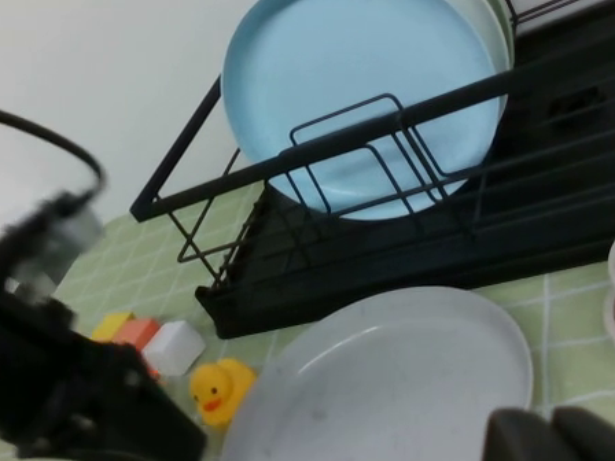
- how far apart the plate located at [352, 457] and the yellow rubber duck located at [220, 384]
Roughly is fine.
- Roughly 0.11 m.
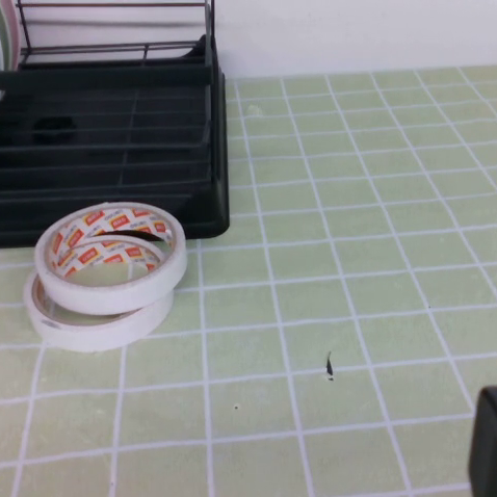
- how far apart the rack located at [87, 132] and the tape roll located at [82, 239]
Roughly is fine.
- Roughly 0.16 m.
